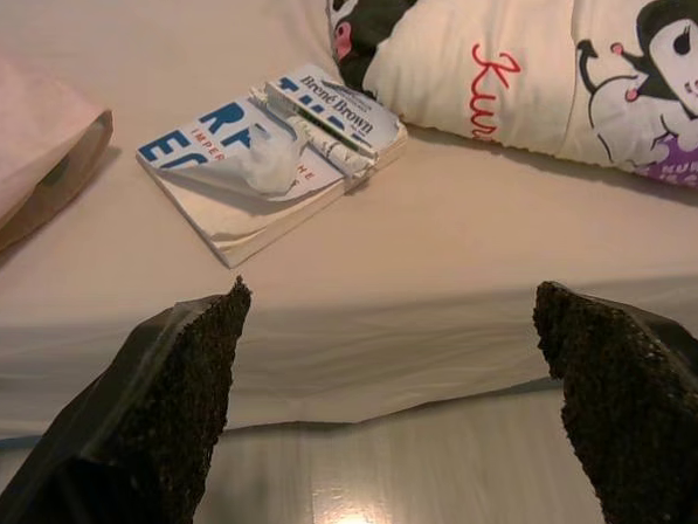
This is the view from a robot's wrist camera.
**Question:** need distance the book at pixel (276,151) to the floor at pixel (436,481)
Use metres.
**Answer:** approx. 0.561 metres

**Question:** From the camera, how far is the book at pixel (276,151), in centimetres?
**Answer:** approx. 40.7 centimetres

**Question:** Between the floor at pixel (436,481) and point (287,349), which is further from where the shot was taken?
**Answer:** the floor at pixel (436,481)

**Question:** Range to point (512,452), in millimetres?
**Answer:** approx. 750 millimetres

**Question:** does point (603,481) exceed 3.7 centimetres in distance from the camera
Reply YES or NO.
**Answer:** YES

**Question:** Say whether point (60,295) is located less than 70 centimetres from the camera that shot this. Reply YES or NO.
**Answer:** YES

